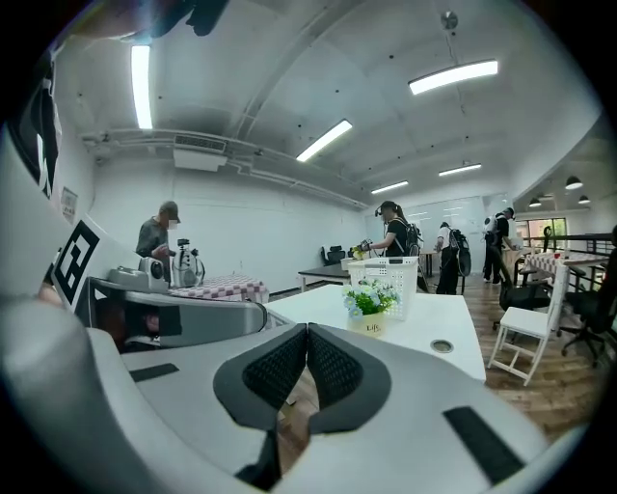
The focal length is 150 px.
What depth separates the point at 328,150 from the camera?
349.8cm

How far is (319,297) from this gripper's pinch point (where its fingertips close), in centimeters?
77.4

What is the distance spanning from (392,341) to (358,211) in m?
5.967

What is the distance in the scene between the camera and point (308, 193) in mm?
4207

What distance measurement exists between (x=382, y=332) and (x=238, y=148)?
11.505ft

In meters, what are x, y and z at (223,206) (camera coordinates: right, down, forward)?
(-1.864, -0.933, 2.784)

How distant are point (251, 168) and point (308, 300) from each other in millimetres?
2884

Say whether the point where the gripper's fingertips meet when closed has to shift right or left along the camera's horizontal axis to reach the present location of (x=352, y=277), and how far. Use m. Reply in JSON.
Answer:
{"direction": "right", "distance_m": 0.176}

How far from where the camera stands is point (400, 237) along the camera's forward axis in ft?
4.832

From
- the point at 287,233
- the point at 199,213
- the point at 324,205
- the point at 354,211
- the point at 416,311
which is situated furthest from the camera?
the point at 354,211

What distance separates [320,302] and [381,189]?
467.0 cm

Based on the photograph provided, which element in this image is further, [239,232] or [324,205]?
[324,205]

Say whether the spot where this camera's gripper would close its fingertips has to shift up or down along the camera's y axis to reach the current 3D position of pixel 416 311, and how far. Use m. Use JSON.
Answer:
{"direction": "down", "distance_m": 0.209}

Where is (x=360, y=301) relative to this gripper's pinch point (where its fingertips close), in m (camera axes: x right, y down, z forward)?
(0.146, 0.088, 0.270)

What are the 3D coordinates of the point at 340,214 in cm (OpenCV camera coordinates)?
(111.0, -127.9, 506.3)

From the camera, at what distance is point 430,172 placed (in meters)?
3.805

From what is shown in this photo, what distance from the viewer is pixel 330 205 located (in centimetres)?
475.2

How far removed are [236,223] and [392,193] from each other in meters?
5.480

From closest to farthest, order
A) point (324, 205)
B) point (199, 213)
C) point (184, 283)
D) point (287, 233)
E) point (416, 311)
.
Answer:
point (416, 311)
point (184, 283)
point (199, 213)
point (287, 233)
point (324, 205)

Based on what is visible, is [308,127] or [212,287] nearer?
[212,287]

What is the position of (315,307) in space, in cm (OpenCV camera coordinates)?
(2.9, 28.5, 69.7)

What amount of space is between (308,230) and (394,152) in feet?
11.562

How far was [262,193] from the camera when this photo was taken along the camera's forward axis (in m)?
3.351

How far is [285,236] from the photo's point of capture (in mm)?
3694

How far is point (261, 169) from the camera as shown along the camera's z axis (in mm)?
3178

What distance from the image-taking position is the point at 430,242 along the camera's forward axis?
13.327 feet

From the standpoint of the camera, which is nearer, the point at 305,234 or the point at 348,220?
the point at 305,234
